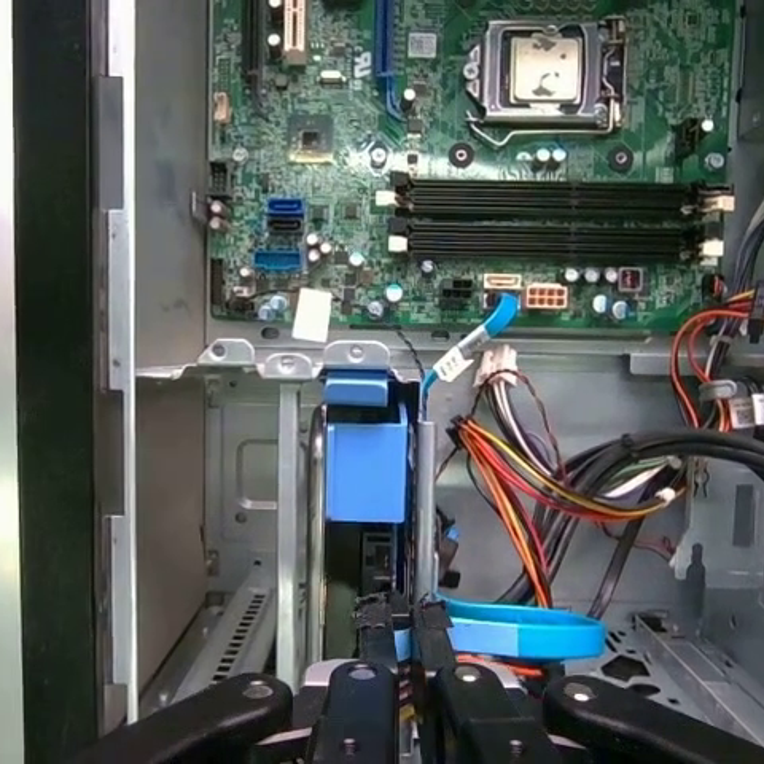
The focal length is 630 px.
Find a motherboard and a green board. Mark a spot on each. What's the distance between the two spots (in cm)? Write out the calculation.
Motherboard: pixel (422, 158), depth: about 30.4 cm
Green board: pixel (677, 38), depth: about 29.6 cm
Gap across the image: about 13.3 cm
Depth gap = 30.4 - 29.6 = 0.8 cm
Total distance = sqrt(gap across the image^2 + depth gap^2) = sqrt(13.3^2 + 0.8^2) = 13.3 cm
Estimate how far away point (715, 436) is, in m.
0.24
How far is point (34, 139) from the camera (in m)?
0.15
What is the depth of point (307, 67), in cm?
30.3
